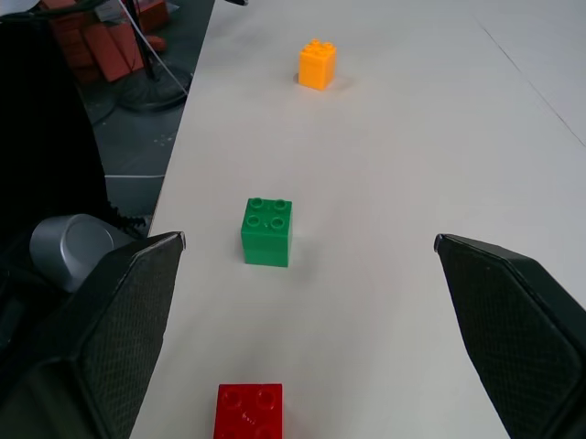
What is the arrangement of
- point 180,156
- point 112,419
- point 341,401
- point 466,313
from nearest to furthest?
point 112,419, point 466,313, point 341,401, point 180,156

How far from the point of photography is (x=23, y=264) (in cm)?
36.3

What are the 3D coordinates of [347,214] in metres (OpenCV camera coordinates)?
(0.045, -0.004, 0.279)

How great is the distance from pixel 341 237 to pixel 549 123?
26.9 centimetres

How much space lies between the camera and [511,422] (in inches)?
2.69

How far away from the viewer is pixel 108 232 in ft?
1.413

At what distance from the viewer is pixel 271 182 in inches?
11.93

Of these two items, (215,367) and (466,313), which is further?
(215,367)

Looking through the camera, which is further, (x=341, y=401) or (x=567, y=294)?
(x=341, y=401)

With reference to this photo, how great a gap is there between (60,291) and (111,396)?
15.69 inches

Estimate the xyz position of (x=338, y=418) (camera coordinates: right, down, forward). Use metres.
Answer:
(0.026, 0.104, 0.186)

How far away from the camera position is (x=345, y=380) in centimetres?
19.8

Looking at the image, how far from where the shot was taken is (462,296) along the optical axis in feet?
0.285

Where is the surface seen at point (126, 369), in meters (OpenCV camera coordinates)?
(-0.030, 0.028, 0.066)

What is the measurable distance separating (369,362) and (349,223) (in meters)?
0.104

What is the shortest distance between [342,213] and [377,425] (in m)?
0.147

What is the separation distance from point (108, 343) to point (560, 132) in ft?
1.418

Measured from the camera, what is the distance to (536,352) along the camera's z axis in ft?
0.206

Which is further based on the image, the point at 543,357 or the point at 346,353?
the point at 346,353

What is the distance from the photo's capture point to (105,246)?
41.8 centimetres

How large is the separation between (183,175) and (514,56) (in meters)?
0.439

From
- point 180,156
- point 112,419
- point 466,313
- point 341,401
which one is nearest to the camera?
point 112,419

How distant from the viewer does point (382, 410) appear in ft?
0.613
